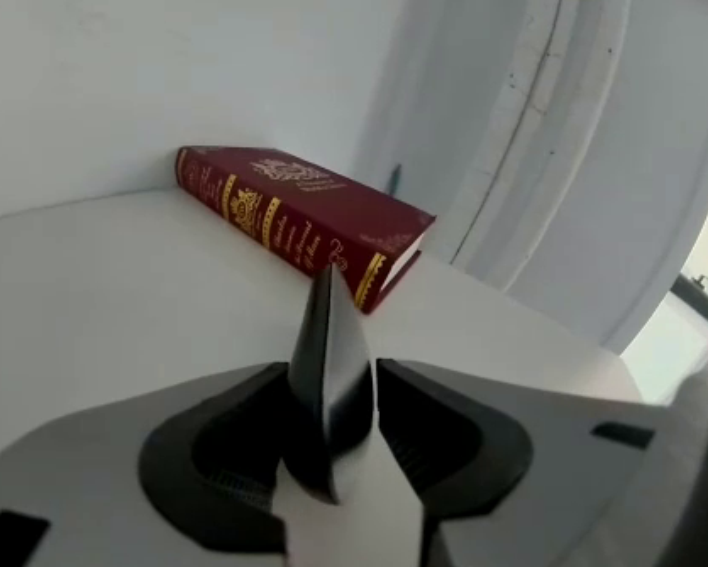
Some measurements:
The camera's distance to the point at <475, 197> comes out to 64.0 cm.
In this photo, of the point at <171, 232> and the point at <307, 158>, the more distant one is the point at <307, 158>.
From the point at <524, 241> to the point at <353, 181> it is 55.1 cm.
Of the two, the point at <353, 181> and the point at <200, 165>, the one nearest the camera is the point at <200, 165>.
Comparing how far the point at <425, 119> and the point at <524, 241> are from the camera, the nearer is the point at <524, 241>.
From the point at <475, 197> to the point at <425, 119> it is 36.7 cm.
